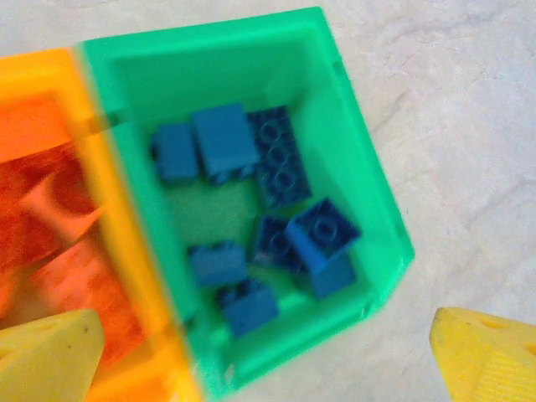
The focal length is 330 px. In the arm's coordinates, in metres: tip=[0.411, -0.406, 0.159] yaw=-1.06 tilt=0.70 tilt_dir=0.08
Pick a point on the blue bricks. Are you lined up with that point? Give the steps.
Blue bricks: pixel (322, 234)
Spot straight below the gripper: (205, 293)
Error right in the image ≈ 0.062 m
Error up in the image ≈ 0.032 m
Image right, in the arm's axes = (cos(yaw), sin(yaw)) = (cos(-1.06), sin(-1.06)) = (0.489, -0.872)
Image up, in the arm's axes = (-sin(yaw), cos(yaw)) = (0.872, 0.489)
Move = error right * image right + error up * image up = 0.062 * (0.489, -0.872) + 0.032 * (0.872, 0.489) = (0.058, -0.038) m
Target = tip + move = (0.411, -0.406) + (0.058, -0.038) = (0.469, -0.444) m
Length of the move = sqrt(0.058^2 + (-0.038)^2) = 0.069 m
Lined up (within 0.02 m)? 0.069 >= 0.02, so no
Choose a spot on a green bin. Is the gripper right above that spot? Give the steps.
Green bin: pixel (201, 79)
Spot straight below the gripper: (205, 293)
Error right in the image ≈ -0.008 m
Error up in the image ≈ 0.120 m
Image right, in the arm's axes = (cos(yaw), sin(yaw)) = (cos(-1.06), sin(-1.06)) = (0.489, -0.872)
Image up, in the arm's axes = (-sin(yaw), cos(yaw)) = (0.872, 0.489)
Move = error right * image right + error up * image up = -0.008 * (0.489, -0.872) + 0.120 * (0.872, 0.489) = (0.101, 0.066) m
Target = tip + move = (0.411, -0.406) + (0.101, 0.066) = (0.512, -0.340) m
Length of the move = sqrt(0.101^2 + 0.066^2) = 0.121 m
Lined up (within 0.02 m)? 0.121 >= 0.02, so no
